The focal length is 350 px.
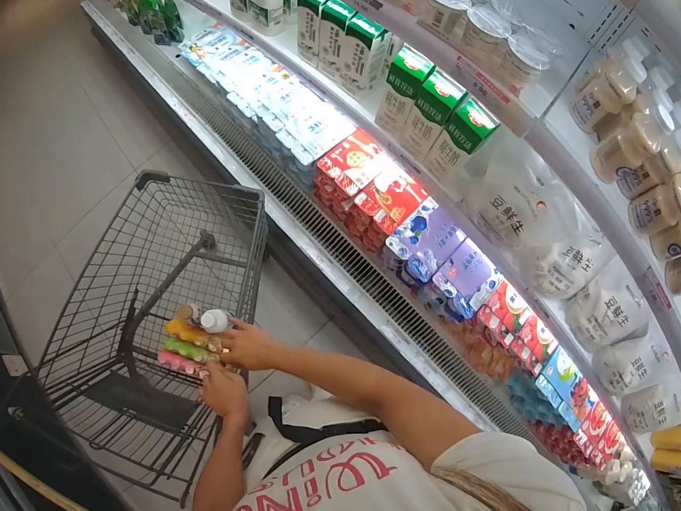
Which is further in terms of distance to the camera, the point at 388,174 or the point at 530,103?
the point at 388,174

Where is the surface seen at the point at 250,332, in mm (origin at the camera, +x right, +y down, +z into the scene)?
(-172, 150, 643)

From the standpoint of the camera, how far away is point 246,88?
95.0 centimetres

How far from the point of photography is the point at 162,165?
1.53 m

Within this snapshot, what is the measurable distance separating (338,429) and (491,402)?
29.43 inches

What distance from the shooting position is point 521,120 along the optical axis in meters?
0.44

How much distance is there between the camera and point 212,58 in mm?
1039

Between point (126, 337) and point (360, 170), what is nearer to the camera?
point (360, 170)

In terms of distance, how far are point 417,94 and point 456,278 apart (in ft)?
1.39

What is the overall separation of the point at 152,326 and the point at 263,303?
0.56m

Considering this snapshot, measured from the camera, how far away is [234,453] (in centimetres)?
47.5

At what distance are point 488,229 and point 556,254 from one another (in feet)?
0.56

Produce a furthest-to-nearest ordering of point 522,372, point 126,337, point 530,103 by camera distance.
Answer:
point 126,337 → point 522,372 → point 530,103

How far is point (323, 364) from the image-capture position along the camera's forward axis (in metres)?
0.50

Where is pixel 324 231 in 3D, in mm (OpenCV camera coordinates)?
(-50, -75, 1071)

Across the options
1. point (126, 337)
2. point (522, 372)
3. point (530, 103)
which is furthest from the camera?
point (126, 337)

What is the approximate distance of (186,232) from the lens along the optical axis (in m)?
1.01

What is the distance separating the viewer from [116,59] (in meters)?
1.48

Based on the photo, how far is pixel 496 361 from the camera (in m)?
0.88

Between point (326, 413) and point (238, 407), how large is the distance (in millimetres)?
185

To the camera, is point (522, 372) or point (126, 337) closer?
point (522, 372)

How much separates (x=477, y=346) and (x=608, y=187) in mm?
606

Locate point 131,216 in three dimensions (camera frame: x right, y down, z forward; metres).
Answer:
(-0.559, -0.100, 0.802)
